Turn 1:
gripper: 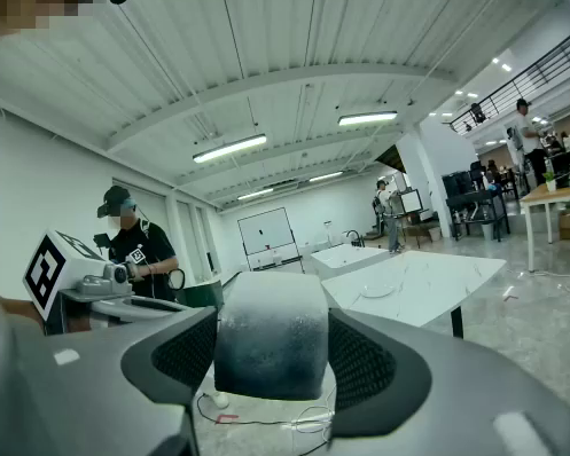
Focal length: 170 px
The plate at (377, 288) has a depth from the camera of 0.74 m.
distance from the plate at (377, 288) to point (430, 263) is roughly 0.36 m
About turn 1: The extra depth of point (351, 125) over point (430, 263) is 2.60 m.
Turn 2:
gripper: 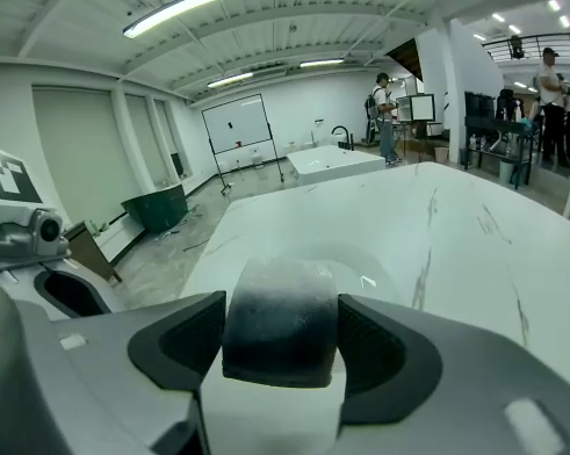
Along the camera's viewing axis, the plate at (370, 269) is 0.21 m out.
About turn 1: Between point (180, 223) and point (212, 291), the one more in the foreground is point (212, 291).
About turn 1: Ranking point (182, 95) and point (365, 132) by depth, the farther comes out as point (365, 132).
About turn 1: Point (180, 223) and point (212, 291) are 2.13 m apart.
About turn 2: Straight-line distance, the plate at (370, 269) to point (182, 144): 5.36 m.
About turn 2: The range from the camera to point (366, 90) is 4.47 m.
